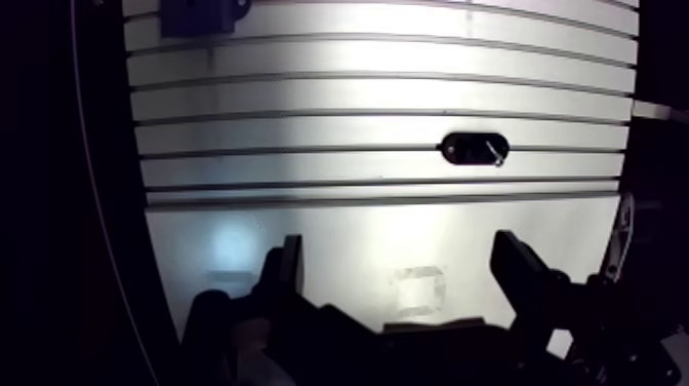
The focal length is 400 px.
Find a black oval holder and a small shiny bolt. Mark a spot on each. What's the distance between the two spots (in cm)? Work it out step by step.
Black oval holder: pixel (474, 149), depth ≈ 52.2 cm
Small shiny bolt: pixel (495, 155), depth ≈ 51.5 cm
Offset in the image plane ≈ 3.2 cm
Depth offset = 52.2 - 51.5 = 0.7 cm
Total distance = √(offset in the image plane² + depth offset²) = √(3.2² + 0.7²) = 3.3 cm
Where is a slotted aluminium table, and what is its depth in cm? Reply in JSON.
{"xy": [338, 97], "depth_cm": 50.4}
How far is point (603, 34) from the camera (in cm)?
46.8
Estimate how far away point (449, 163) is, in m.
0.543
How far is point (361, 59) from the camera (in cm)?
48.5
